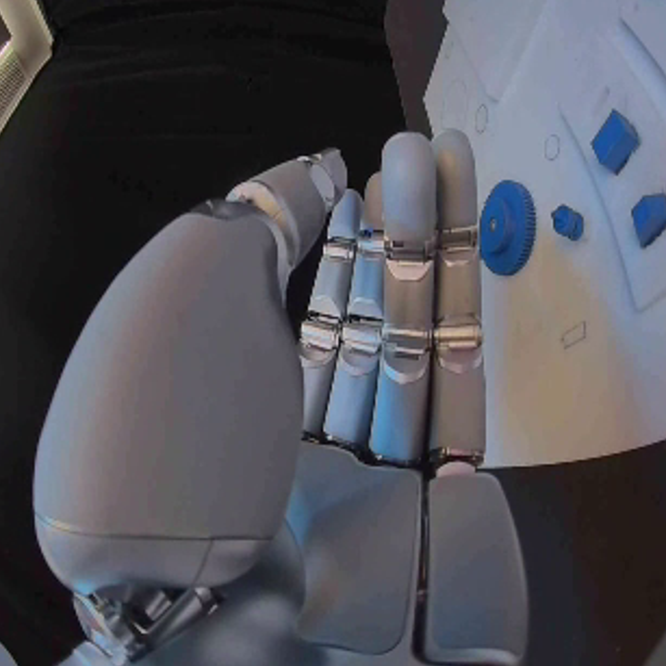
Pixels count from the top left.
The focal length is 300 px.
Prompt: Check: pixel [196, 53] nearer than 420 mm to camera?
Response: no

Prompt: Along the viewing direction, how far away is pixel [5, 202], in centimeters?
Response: 60.5 cm from the camera.

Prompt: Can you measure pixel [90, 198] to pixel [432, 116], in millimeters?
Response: My estimate is 979 mm.

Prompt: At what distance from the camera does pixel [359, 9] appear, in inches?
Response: 33.9 in, roughly.

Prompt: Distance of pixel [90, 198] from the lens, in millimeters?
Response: The camera is 671 mm from pixel [90, 198].

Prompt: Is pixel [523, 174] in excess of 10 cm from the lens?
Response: yes

